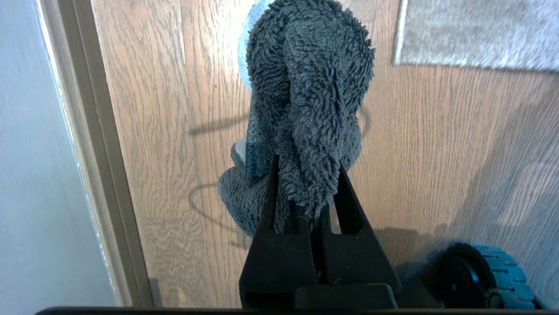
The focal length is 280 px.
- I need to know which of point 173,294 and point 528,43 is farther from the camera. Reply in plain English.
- Point 173,294, by depth.
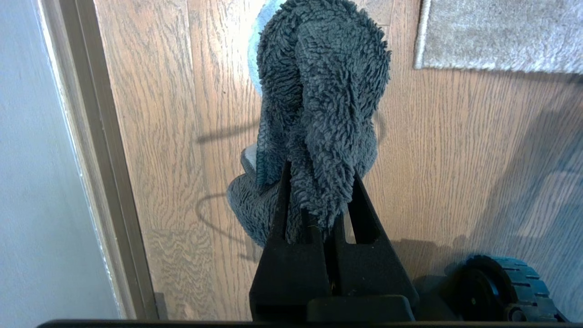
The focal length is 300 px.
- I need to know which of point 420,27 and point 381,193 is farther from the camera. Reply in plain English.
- Point 381,193, by depth.
